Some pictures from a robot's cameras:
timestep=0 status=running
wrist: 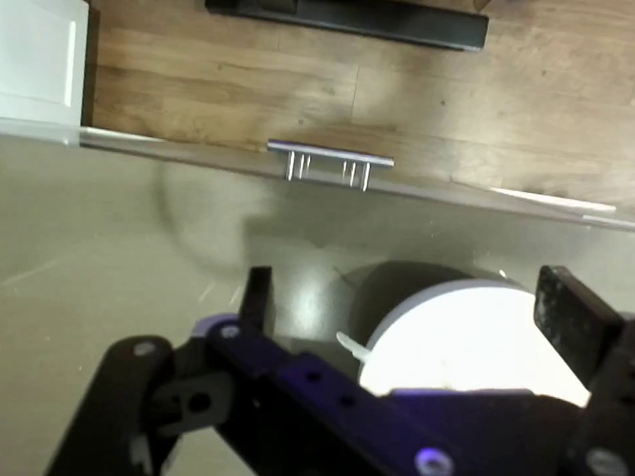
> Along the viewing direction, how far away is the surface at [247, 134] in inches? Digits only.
47.9
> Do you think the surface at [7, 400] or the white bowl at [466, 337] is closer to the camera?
white bowl at [466, 337]
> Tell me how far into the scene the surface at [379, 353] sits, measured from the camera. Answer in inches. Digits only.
13.0
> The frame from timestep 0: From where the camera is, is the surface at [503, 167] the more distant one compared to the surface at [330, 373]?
Yes.
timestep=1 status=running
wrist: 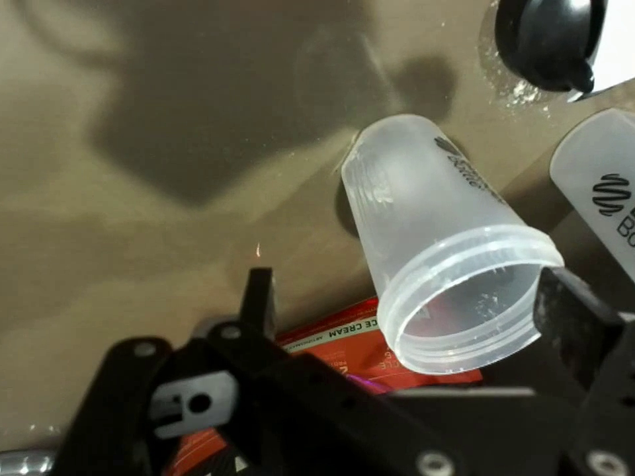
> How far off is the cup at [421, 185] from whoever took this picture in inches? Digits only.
9.7
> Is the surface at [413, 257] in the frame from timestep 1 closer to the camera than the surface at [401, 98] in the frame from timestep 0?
Yes.
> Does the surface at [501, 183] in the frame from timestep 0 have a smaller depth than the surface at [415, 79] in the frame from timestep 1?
No.
